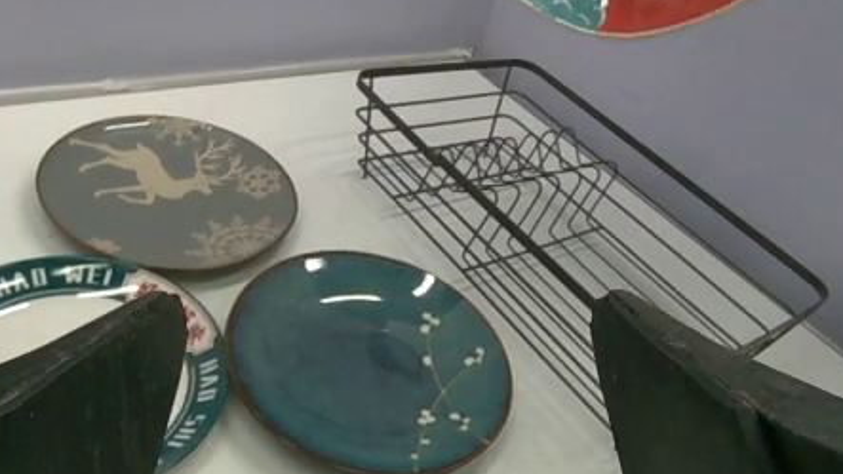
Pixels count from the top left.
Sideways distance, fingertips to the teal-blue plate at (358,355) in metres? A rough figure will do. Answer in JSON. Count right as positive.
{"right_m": -0.04}

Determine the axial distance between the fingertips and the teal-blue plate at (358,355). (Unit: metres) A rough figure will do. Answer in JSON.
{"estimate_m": 0.19}

